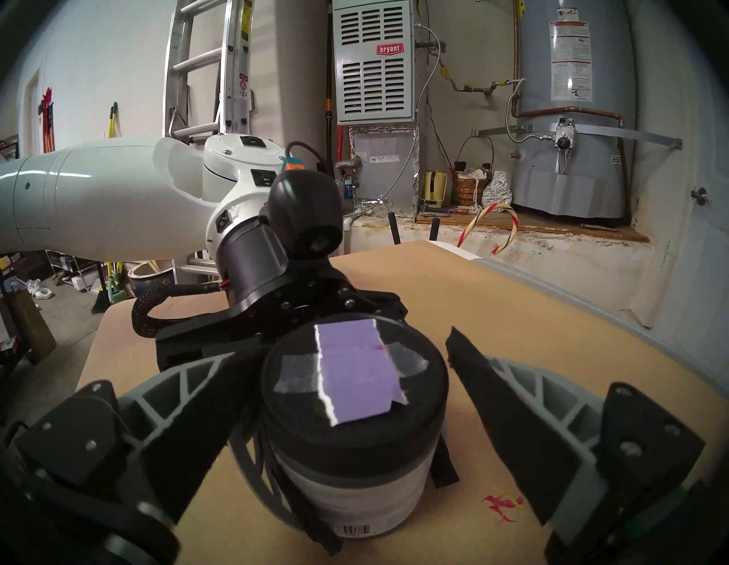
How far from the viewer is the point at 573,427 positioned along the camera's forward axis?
5.9 cm

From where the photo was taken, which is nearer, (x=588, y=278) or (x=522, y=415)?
(x=522, y=415)

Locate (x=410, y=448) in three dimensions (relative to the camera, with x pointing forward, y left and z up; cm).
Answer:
(8.0, -1.5, -5.3)

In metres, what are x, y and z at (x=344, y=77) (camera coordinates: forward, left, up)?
(1.150, 0.069, 0.884)

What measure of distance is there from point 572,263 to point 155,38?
8.777ft

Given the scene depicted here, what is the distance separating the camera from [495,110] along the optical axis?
158.8 cm

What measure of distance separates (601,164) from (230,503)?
1.61 m

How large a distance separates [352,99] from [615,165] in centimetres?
124.6

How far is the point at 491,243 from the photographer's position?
1207 millimetres

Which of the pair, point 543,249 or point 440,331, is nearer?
point 440,331

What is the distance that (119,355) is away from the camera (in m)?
0.21

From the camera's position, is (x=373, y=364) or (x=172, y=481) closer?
(x=172, y=481)

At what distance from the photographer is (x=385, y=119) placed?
117.9 cm

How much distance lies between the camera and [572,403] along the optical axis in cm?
6.5

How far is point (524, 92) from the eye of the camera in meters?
1.21

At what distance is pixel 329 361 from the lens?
99 mm

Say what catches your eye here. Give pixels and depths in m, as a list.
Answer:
- paint jar (347,497): 0.082 m
- tiny red paint splatter (503,507): 0.115 m

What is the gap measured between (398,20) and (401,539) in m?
1.49
